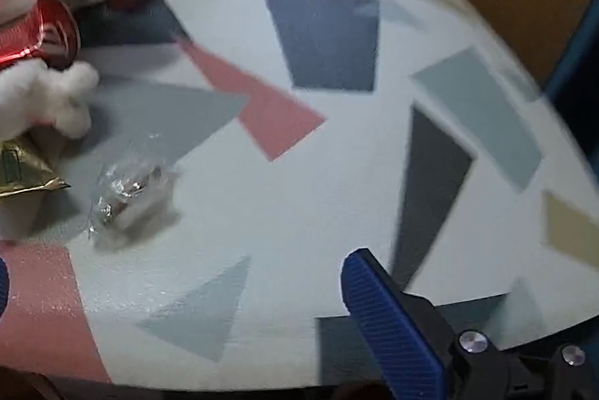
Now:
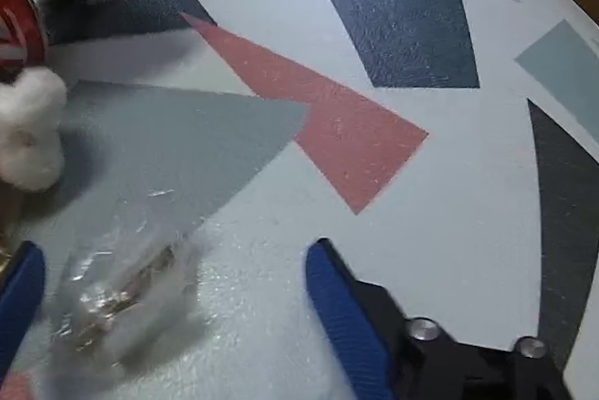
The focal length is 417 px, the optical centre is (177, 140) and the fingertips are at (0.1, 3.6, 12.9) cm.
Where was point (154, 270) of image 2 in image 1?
[151, 178]
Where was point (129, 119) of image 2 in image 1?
[132, 100]
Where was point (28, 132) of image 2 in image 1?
[76, 101]
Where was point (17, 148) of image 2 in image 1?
[68, 109]
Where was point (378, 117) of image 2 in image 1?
[293, 106]
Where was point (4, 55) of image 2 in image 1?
[53, 51]
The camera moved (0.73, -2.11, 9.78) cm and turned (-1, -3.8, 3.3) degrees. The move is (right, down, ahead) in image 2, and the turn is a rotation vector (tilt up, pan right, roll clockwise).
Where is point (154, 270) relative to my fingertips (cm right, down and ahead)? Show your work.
Match in image 1: (151, 178)
Lens distortion: small
Without the rotation = (151, 178) rotated by (1, 3.8, -3.3) degrees = (181, 171)
Parallax in y = 171 - 270 = -99 px
Pixels from centre = 171 - 140 = 31 px
Depth = (focal length * move down - pixels from centre * move ahead) / parallax = (417 * (-2.11) - 31 * 9.78) / (-99) = (-879.87 - 303.18) / (-99) = -1183.05 / (-99) = 11.9 cm
Right of the camera = (x - centre x) * depth / focal length = (154 - 177) * 11.9 / 417 = -0.7 cm
Down from the camera = (y - centre y) * depth / focal length = (270 - 140) * 11.9 / 417 = 3.7 cm
From the fingertips = (right, down, depth) - fingertips = (-0.7, 3.7, 11.9) - (0.1, 3.6, 12.9) = (-0.8, 0.1, -1.0) cm
If I closed now, would that point be between the fingertips? yes
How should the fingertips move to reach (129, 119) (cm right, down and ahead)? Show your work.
Match in image 1: (132, 100)
Lens distortion: small
Without the rotation = (132, 100) rotated by (1, 3.8, -3.3) degrees = (157, 95)
Parallax in x = 157 - 129 = 28 px
Pixels from centre = 157 - 177 = -20 px
Depth = (focal length * move right - pixels from centre * move ahead) / parallax = (417 * 0.73 - (-20) * 9.78) / 28 = (304.41 - (-195.6)) / 28 = 500.01 / 28 = 17.9 cm
Right of the camera = (x - centre x) * depth / focal length = (129 - 177) * 17.9 / 417 = -2.1 cm
Down from the camera = (y - centre y) * depth / focal length = (119 - 140) * 17.9 / 417 = -0.9 cm
From the fingertips = (right, down, depth) - fingertips = (-2.1, -0.9, 17.9) - (0.1, 3.6, 12.9) = (-2.2, -4.5, 5.0) cm
If I closed now, would that point be between the fingertips? no
